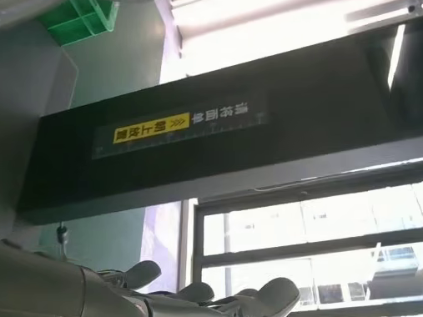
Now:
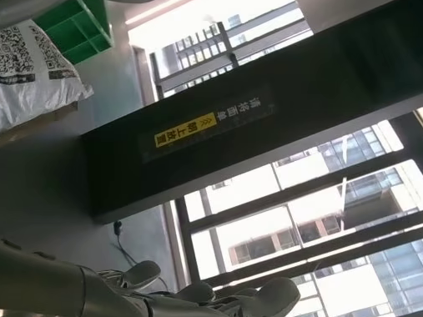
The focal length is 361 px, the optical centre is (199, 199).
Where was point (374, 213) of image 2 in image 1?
[405, 289]
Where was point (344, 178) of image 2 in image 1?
[378, 244]
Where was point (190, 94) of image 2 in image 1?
[166, 89]
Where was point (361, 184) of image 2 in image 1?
[396, 255]
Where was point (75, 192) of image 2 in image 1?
[4, 177]
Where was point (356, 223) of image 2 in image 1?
[384, 295]
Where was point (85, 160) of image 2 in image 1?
[36, 146]
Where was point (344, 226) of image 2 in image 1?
[371, 296]
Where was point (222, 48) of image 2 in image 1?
hidden
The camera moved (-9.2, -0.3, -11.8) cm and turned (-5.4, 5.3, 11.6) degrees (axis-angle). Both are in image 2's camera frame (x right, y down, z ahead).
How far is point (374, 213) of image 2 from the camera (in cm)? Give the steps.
Same point in image 1: (405, 289)
Lens distortion: small
With the camera's turn undone = (405, 289) rotated by (5.4, -5.3, -11.6) degrees = (370, 213)
Shift in x = 370 − 374 = -4 px, too small to triangulate
Depth by eye ≈ 282.6 cm
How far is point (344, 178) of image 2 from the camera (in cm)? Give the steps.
Same point in image 1: (378, 244)
Lens distortion: small
With the camera's turn undone = (378, 244) rotated by (5.4, -5.3, -11.6) degrees = (340, 177)
Shift in x = 340 − 344 = -4 px, too small to triangulate
Depth by eye ≈ 304.1 cm
